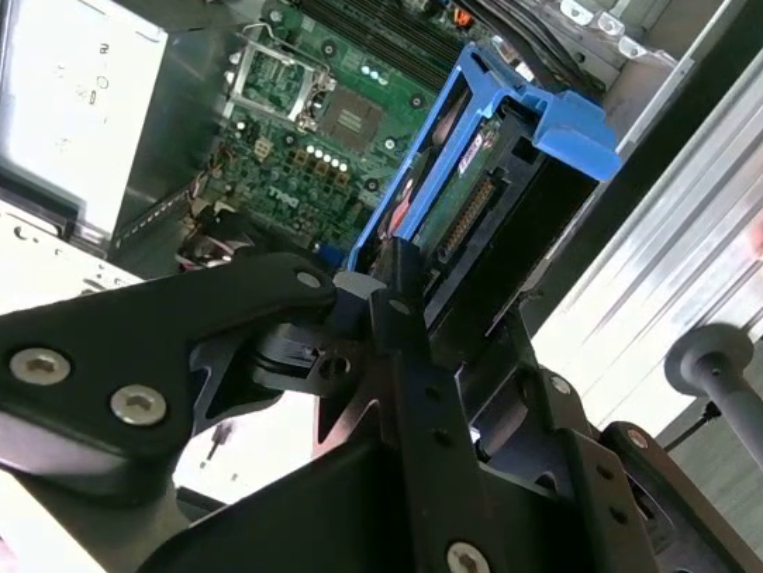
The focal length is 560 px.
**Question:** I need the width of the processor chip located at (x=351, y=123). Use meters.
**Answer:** 0.040 m

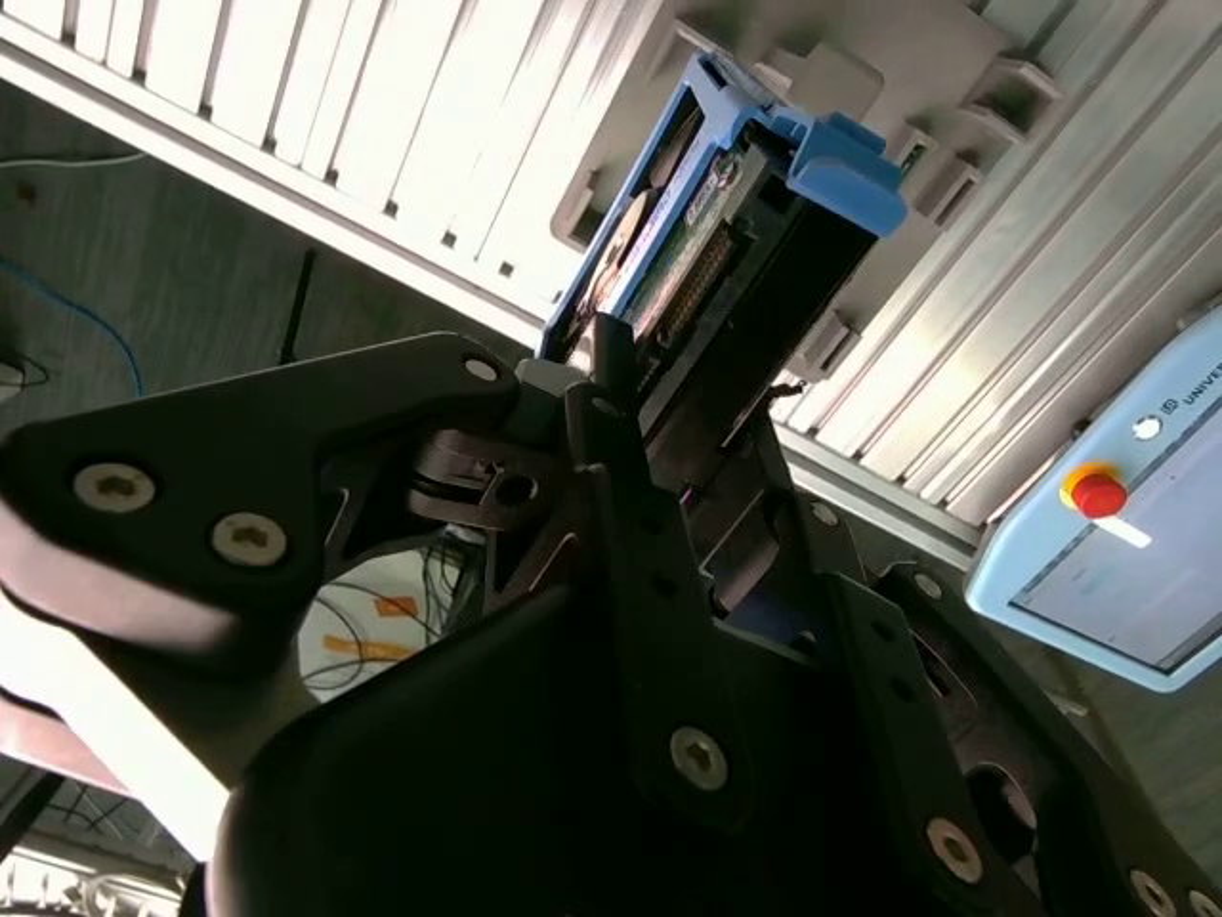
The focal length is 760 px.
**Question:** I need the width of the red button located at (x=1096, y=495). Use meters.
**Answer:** 0.030 m

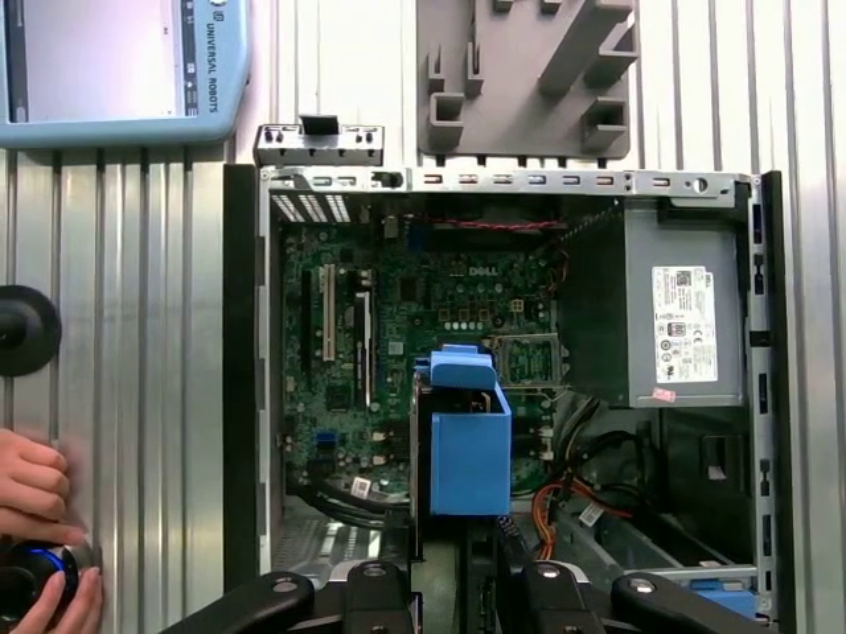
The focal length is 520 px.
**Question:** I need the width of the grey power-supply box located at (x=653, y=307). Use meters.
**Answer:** 0.147 m

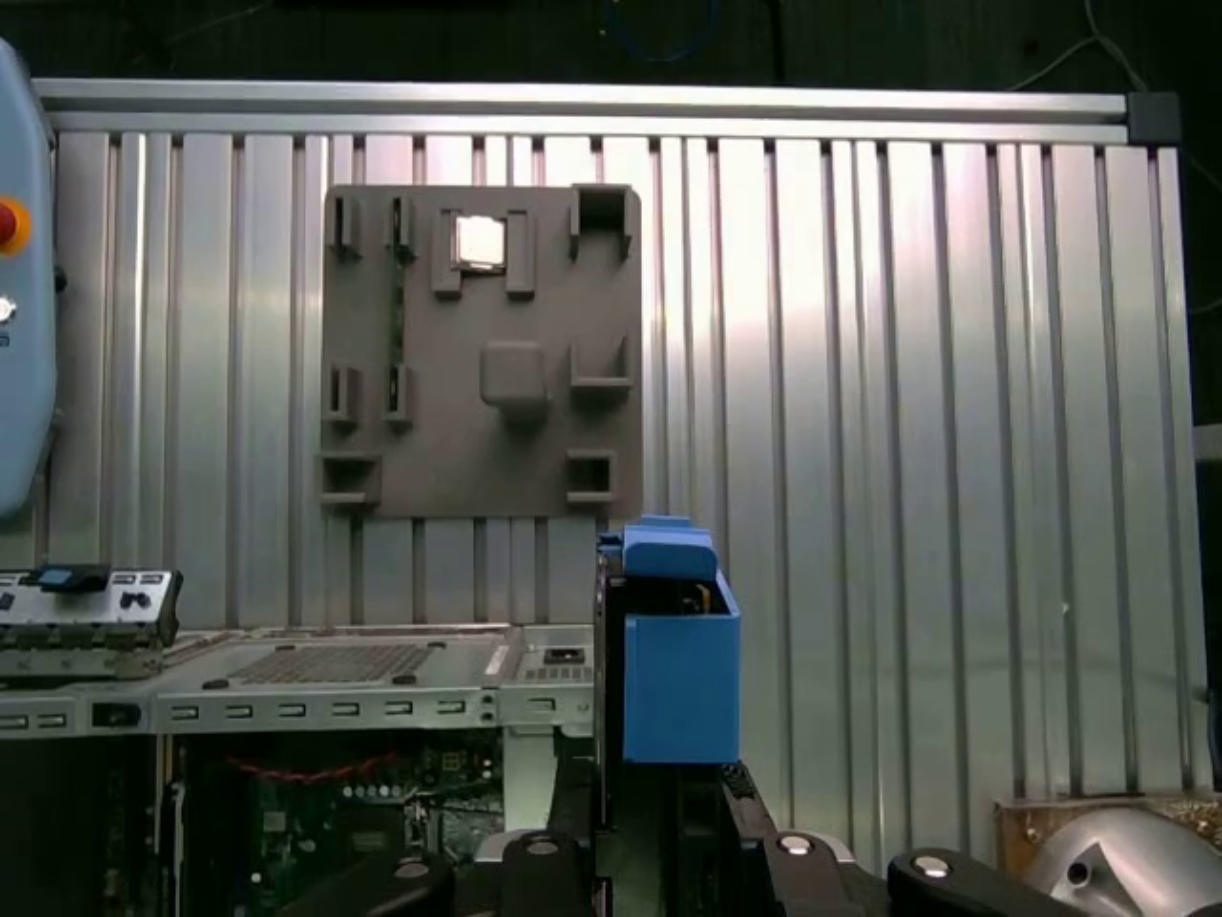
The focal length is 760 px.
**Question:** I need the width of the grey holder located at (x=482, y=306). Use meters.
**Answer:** 0.203 m

